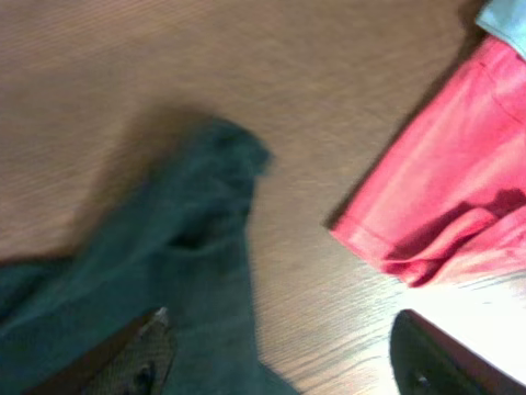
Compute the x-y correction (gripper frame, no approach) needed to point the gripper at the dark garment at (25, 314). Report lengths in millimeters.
Left 165 mm; down 93 mm
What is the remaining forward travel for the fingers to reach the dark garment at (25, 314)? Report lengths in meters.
0.103 m
